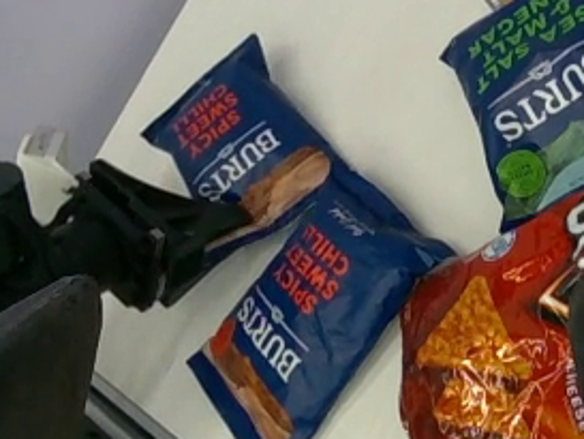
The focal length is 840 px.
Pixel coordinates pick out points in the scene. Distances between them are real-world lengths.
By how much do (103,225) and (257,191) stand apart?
0.117 meters

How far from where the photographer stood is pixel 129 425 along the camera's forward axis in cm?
68.3

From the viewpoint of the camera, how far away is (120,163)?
86.2 centimetres

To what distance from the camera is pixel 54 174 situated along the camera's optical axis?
25.24 inches

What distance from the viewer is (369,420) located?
0.526 m

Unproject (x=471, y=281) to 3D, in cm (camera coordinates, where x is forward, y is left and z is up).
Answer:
(47.8, -10.3, -3.5)

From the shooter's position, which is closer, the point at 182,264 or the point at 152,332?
the point at 182,264

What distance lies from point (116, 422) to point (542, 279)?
392mm

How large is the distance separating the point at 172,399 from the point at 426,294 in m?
0.247

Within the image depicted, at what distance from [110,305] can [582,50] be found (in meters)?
0.474

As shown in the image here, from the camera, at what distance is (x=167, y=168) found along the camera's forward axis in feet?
2.620

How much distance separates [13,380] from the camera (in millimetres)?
115

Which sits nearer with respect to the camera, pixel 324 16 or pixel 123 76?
pixel 324 16

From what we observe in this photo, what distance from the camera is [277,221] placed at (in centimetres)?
62.8

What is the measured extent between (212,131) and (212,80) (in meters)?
0.053

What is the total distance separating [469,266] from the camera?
19.27 inches

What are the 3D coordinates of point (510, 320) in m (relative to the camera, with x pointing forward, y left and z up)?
(0.444, -0.117, -0.053)

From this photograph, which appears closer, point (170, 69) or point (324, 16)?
point (324, 16)

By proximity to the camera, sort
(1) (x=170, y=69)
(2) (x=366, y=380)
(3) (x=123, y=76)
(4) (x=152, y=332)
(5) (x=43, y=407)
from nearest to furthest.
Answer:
(5) (x=43, y=407), (2) (x=366, y=380), (4) (x=152, y=332), (1) (x=170, y=69), (3) (x=123, y=76)

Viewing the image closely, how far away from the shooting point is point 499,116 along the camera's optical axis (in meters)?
0.501

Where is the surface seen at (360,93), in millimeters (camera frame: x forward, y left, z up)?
(663, -55, 101)

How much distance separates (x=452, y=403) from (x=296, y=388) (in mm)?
120

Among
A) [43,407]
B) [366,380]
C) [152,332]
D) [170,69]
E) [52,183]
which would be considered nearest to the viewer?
[43,407]
